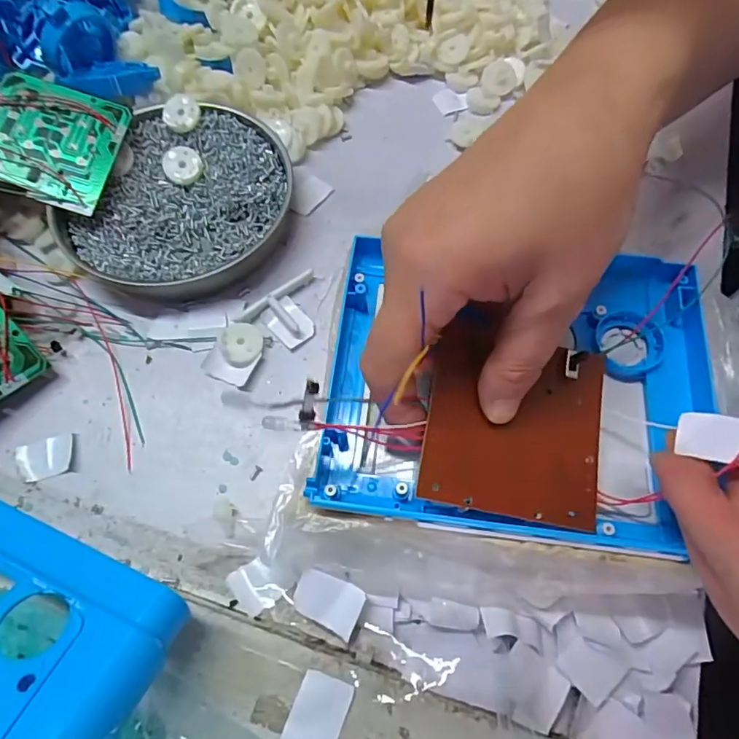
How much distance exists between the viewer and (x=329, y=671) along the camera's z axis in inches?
7.91

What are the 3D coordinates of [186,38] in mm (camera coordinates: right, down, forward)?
(-125, -225, 346)

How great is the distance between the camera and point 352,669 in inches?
7.95

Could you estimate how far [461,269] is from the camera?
159 millimetres

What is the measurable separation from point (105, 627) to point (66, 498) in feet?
0.323

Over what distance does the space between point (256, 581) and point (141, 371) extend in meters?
0.127

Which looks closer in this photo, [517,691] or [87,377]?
[517,691]

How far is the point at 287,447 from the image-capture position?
25.4cm

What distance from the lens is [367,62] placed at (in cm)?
35.3

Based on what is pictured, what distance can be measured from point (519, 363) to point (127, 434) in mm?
195

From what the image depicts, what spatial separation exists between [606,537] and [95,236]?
0.304m

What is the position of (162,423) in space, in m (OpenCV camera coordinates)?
(-0.106, 0.027, 0.261)

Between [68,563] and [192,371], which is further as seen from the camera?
[192,371]

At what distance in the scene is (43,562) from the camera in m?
0.181

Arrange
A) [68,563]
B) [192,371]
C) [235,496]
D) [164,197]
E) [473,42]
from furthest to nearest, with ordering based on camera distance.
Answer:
[473,42]
[164,197]
[192,371]
[235,496]
[68,563]

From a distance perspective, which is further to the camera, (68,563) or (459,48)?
(459,48)

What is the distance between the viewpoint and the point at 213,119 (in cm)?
32.0

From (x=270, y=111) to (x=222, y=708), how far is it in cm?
32.9

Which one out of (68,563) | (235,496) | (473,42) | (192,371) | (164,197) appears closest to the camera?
(68,563)

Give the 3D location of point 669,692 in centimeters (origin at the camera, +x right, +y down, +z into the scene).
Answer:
(12.0, 13.0, 20.5)

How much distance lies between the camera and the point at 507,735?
19.0 cm

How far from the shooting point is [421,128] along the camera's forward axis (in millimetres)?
343

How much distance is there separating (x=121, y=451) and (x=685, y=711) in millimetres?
272
